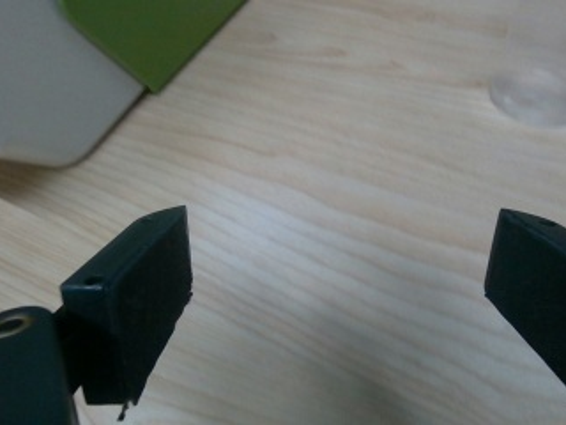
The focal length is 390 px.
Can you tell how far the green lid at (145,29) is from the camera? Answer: Approximately 207 millimetres.
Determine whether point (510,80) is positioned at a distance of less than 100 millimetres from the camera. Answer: No.
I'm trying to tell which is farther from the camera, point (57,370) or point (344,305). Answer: Point (344,305) is the farther one.
